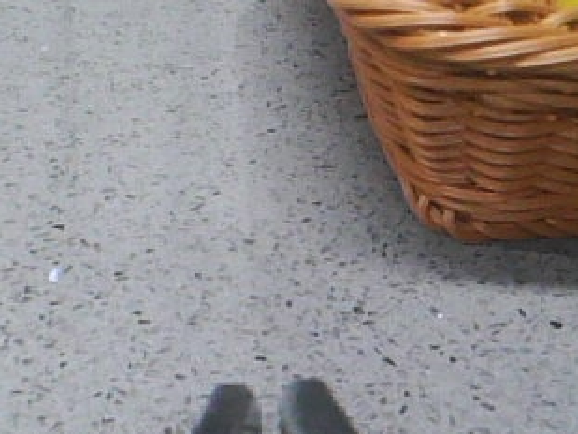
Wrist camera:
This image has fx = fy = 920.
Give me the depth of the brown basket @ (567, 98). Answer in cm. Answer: The brown basket @ (567, 98) sits about 18.2 cm away.
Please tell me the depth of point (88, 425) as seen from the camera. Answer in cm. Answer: Approximately 17.2 cm.
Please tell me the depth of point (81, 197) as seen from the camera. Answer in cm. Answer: About 23.2 cm.
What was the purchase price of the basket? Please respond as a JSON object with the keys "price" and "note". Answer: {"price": null, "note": "The price of the basket cannot be determined from the photo."}
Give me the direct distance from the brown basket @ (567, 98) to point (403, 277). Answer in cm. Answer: Somewhere around 5.9 cm.
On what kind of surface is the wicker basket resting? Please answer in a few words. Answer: On a speckled surface.
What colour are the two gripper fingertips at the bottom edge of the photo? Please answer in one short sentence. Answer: The gripper fingertips are dark grey.
